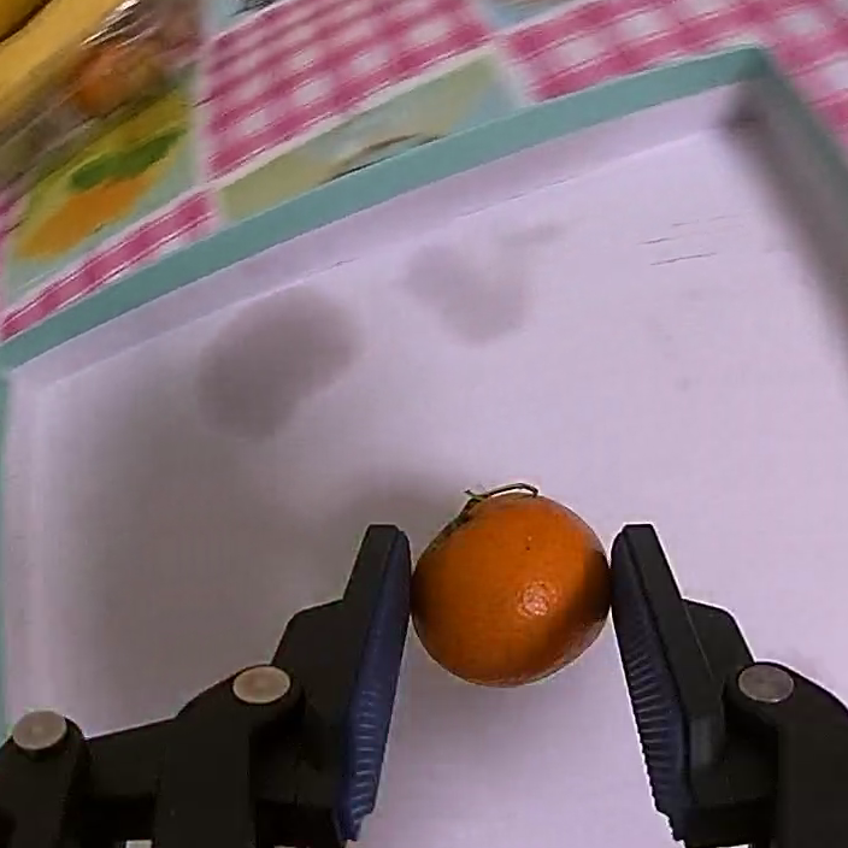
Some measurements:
If someone dragged the orange mandarin to the empty white teal-rimmed tray at 628,301, would that drag bring the object closer to the camera or farther from it?
Answer: farther
The empty white teal-rimmed tray at 628,301 remains still. In the picture, must the orange mandarin travel down or up to get to it?
Answer: up
With an aperture of 2 cm, is the gripper too narrow for the orange mandarin?
Answer: yes
Toward which side of the image, left or right, must the empty white teal-rimmed tray at 628,301 move to be horizontally centred?
Answer: left
